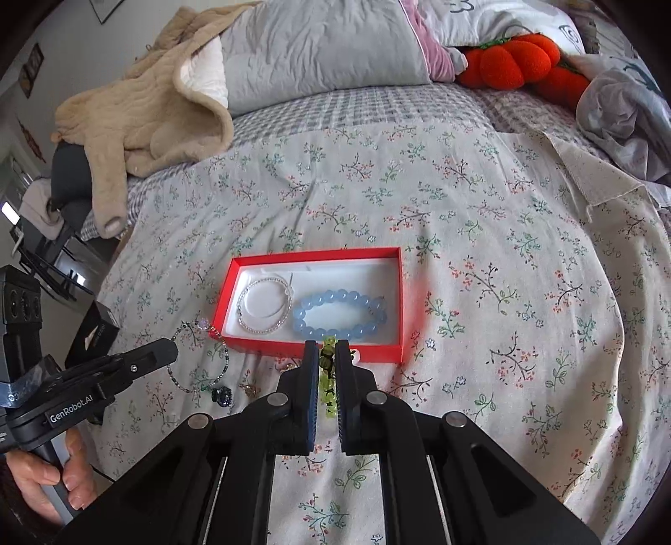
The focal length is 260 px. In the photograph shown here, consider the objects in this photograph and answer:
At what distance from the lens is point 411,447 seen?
0.179 ft

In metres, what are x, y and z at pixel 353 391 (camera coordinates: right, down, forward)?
(0.008, 0.036, 0.080)

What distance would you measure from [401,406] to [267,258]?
22.4 centimetres

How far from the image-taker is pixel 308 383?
0.280 ft

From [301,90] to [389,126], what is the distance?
38.1 centimetres

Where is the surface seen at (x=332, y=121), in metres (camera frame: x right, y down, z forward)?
(0.009, -0.325, 0.445)

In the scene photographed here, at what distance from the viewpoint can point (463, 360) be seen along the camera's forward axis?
8.24 inches

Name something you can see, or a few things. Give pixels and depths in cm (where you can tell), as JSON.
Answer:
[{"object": "light blue bead bracelet", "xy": [310, 326]}, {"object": "beige blanket", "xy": [146, 117], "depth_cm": 67.1}, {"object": "green beaded bracelet", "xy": [326, 356]}, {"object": "small dark ornament", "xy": [222, 396], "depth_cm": 25.2}, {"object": "clear beaded bracelet", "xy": [243, 310]}]

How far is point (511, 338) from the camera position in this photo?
0.201 metres

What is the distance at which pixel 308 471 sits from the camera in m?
0.191

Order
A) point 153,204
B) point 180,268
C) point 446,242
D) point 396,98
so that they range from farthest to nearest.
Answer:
1. point 153,204
2. point 396,98
3. point 180,268
4. point 446,242

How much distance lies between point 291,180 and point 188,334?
0.308 metres

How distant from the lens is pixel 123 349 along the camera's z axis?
341 mm

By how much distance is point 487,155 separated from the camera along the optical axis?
1.054ft

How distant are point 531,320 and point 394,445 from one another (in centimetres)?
23.8

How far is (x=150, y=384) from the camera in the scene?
11.46 inches

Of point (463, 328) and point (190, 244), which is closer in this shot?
point (463, 328)

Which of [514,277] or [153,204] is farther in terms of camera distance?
[153,204]
